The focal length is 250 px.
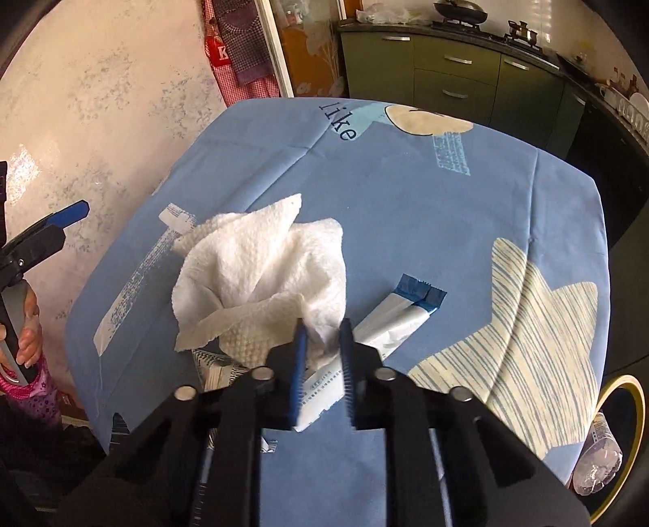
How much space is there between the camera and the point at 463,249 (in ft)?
0.592

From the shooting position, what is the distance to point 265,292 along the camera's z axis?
14.0 cm

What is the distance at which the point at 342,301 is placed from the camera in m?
0.133

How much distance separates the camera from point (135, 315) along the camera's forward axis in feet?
0.672

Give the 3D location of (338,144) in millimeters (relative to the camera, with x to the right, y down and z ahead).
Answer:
(22, -148, 278)

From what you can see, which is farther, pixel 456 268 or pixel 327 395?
pixel 456 268

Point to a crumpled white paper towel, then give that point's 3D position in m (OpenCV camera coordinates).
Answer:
[260,276], at (-0.034, 0.006, 0.140)

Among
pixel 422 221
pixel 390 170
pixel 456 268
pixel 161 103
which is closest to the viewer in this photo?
pixel 456 268

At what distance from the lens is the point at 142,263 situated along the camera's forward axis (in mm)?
242

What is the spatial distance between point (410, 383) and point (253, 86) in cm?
115.2

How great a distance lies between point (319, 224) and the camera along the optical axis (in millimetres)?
161

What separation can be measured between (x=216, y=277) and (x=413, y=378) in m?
0.138

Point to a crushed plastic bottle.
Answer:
[600, 462]

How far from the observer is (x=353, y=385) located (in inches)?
2.97

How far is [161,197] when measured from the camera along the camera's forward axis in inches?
11.97

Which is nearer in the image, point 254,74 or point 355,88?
point 254,74

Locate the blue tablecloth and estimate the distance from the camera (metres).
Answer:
(406,211), 0.210 metres

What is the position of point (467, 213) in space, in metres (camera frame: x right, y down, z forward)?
(0.136, -0.049, 0.198)

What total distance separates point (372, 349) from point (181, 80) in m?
1.102

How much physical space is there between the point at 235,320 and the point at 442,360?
132 millimetres
